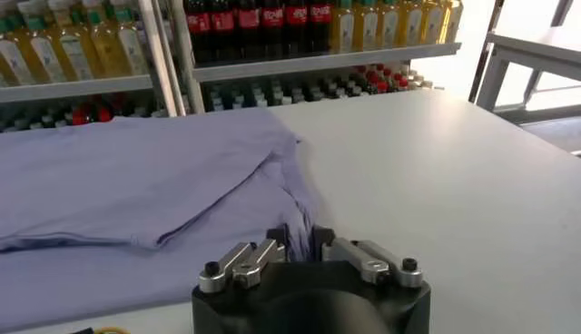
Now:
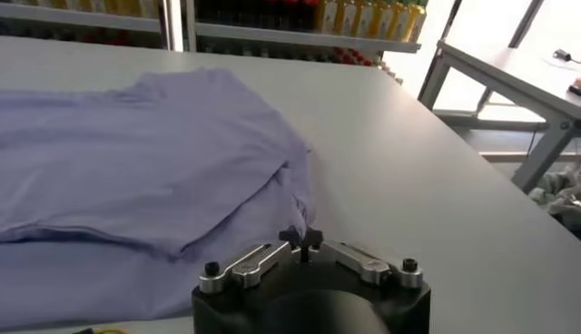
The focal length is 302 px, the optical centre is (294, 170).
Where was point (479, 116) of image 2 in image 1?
[527, 107]
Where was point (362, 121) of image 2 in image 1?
[472, 202]
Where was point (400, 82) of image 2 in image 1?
[442, 88]
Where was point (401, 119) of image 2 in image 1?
[534, 182]
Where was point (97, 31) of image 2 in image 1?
[92, 98]
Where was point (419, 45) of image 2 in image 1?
[459, 44]
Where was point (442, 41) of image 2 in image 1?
[492, 33]
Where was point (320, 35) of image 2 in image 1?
[337, 55]
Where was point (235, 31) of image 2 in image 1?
[239, 70]
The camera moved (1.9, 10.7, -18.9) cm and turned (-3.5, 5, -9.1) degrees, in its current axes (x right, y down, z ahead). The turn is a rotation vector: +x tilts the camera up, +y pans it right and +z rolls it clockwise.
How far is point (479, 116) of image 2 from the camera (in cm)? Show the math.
In image 1: (527, 107)
Lens distortion: small
With the camera's turn undone = (527, 107) rotated by (3.5, -5, 9.1) degrees = (498, 126)
Parallax in x = 498 - 479 = 19 px
Pixels from centre = 498 - 294 = 204 px
Depth = (focal length * move right - pixels from centre * move ahead) / parallax = (302 * 1.9 - 204 * (-18.9)) / 19 = (573.8 - (-3855.6)) / 19 = 4429.4 / 19 = 233.1 cm
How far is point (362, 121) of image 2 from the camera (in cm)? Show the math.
In image 1: (472, 202)
Lens distortion: small
With the camera's turn undone = (472, 202) rotated by (3.5, -5, 9.1) degrees = (432, 207)
Parallax in y = 207 - 121 = 86 px
Pixels from centre = 207 - 170 = 37 px
Depth = (focal length * move down - pixels from centre * move ahead) / parallax = (302 * 10.7 - 37 * (-18.9)) / 86 = (3231.4 - (-699.3)) / 86 = 3930.7 / 86 = 45.7 cm
